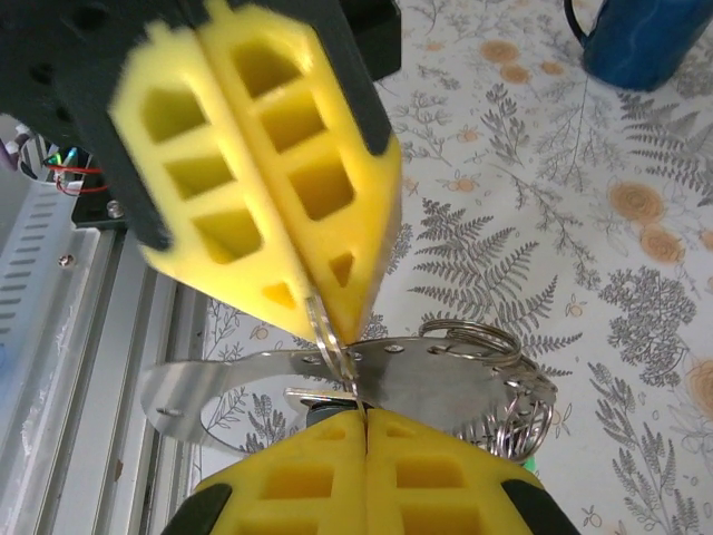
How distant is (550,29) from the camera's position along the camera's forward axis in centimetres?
46.4

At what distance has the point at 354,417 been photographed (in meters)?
0.085

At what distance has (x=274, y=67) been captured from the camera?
0.081 metres

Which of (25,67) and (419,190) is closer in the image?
(25,67)

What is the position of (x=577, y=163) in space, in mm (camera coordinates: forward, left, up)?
(354, -179, 85)

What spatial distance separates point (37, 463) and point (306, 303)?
252mm

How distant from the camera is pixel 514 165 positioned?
1.162ft

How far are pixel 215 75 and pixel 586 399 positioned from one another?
10.21 inches

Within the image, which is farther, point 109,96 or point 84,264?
point 84,264

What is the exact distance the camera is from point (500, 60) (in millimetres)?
434

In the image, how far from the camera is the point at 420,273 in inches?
11.81

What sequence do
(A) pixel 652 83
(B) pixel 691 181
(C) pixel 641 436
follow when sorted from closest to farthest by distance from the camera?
(C) pixel 641 436
(B) pixel 691 181
(A) pixel 652 83

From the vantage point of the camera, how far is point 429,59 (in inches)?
17.25

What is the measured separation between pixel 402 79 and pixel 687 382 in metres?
0.337

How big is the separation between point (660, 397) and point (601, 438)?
0.153 feet

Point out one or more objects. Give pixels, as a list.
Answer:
- keyring (446, 380)

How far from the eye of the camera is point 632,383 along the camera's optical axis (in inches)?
10.03

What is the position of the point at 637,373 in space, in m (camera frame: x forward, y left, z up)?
(0.258, -0.166, -0.064)
